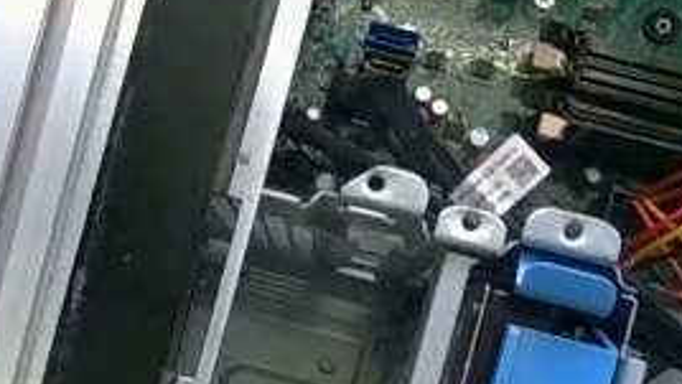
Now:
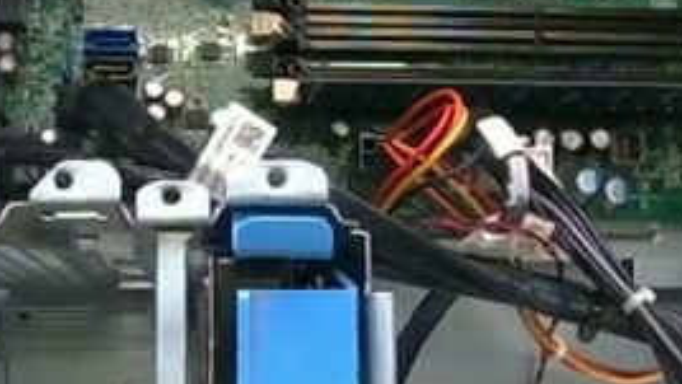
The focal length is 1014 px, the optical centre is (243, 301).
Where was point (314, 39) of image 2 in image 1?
[589, 82]
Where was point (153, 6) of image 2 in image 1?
[440, 13]
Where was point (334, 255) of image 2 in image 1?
[608, 315]
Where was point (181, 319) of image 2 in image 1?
[448, 335]
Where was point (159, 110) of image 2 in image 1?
[423, 115]
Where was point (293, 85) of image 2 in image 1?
[561, 123]
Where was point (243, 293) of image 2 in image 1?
[513, 328]
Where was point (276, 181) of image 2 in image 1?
[571, 234]
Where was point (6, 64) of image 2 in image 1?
hidden
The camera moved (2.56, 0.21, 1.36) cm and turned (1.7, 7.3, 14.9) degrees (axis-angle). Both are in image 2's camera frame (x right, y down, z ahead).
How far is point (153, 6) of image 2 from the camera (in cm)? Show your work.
In image 1: (440, 13)
Lens distortion: small
Corrected for the turn = (440, 13) rotated by (-1.7, -7.3, -14.9) degrees = (234, 25)
Shift in x = 234 - 153 = 81 px
Pixels from centre = 234 - 243 = -9 px
Depth = (focal length × move right - pixels from centre × move ahead) / shift = (1014 × 2.56 - (-9) × 1.36) / 81 = (2595.84 - (-12.24)) / 81 = 2608.08 / 81 = 32.2 cm
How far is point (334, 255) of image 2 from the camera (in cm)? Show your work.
In image 1: (608, 315)
Lens distortion: small
Corrected for the turn = (608, 315) rotated by (-1.7, -7.3, -14.9) degrees = (465, 269)
Shift in x = 465 - 334 = 131 px
Pixels from centre = 465 - 243 = 222 px
Depth = (focal length × move right - pixels from centre × move ahead) / shift = (1014 × 2.56 - 222 × 1.36) / 131 = (2595.84 - 301.92) / 131 = 2293.92 / 131 = 17.5 cm
